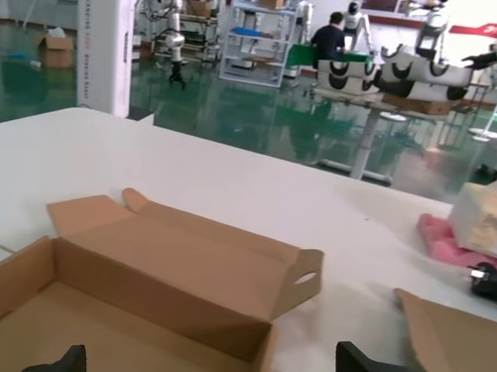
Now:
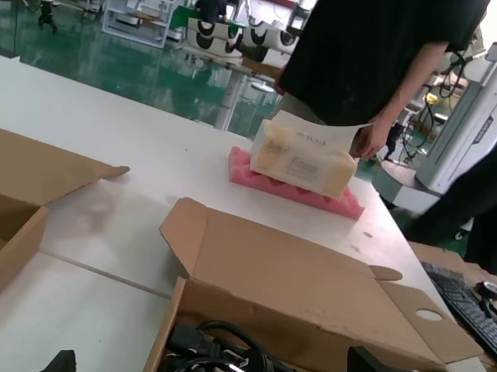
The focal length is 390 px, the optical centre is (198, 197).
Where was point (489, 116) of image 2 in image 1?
out of view
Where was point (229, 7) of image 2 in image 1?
[347, 38]
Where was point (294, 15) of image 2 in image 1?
[422, 35]
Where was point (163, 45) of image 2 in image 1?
[279, 84]
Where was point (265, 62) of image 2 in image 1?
[411, 96]
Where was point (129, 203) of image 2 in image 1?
[333, 297]
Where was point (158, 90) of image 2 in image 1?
[275, 129]
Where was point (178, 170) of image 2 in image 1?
[367, 247]
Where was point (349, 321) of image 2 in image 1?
out of view
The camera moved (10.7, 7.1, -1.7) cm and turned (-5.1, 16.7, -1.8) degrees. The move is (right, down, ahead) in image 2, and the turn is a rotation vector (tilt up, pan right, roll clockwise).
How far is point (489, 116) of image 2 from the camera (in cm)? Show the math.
Same point in image 1: out of view, so can't triangulate
Depth ≈ 217.8 cm
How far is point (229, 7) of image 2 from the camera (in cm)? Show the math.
Same point in image 1: (347, 38)
Lens distortion: small
Without the rotation = (347, 38) rotated by (5.1, -16.7, 1.8) degrees = (235, 11)
Parallax in x = 235 - 229 = 6 px, too small to triangulate
Depth ≈ 651.8 cm
